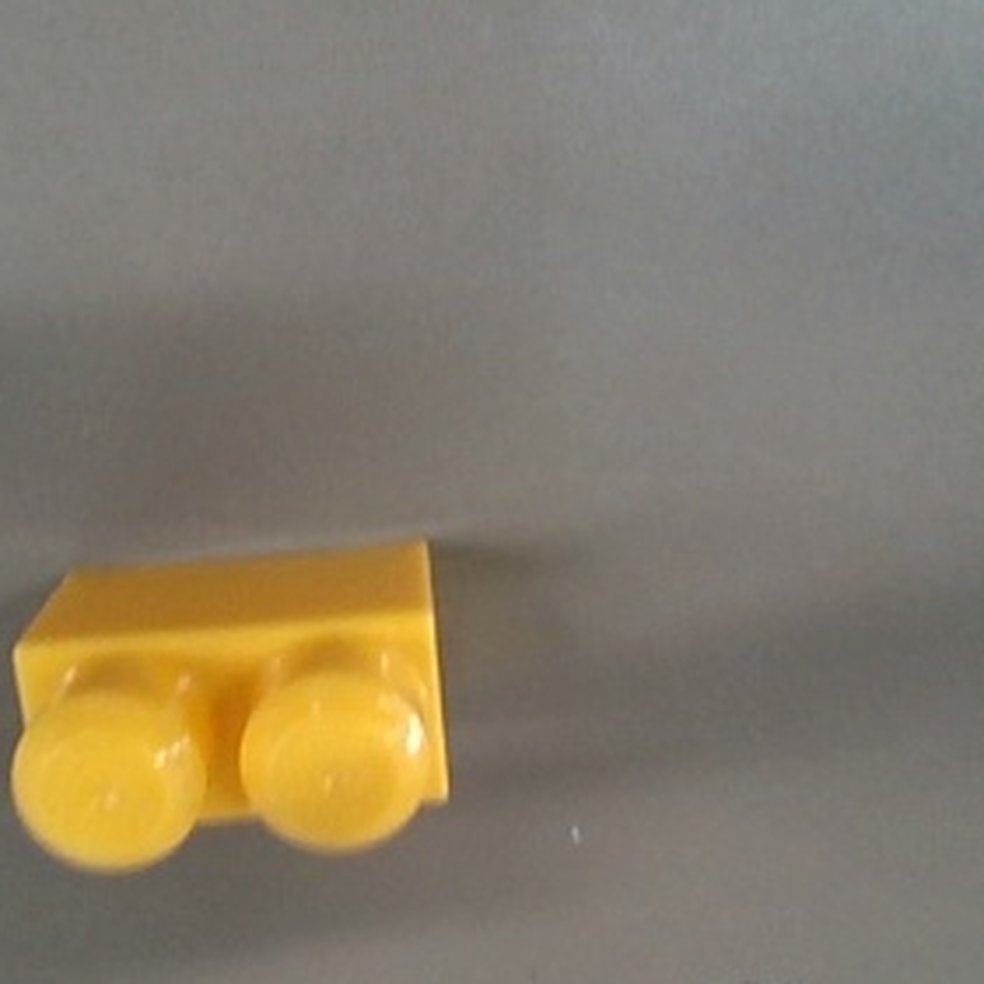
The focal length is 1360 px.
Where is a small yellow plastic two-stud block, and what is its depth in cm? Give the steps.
Position in the image: (215, 691)
Edges: (24, 728), (440, 692)
Span in pixels = sqrt((440 - 24)^2 + (728 - 692)^2) = 418 px
True span: about 5.9 cm
Depth = focal length * true span / span in pixels = 1360 * 5.9 / 418 = 19.2 cm
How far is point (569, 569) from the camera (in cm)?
23.6
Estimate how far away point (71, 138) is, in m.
0.214
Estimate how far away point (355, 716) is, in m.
0.191
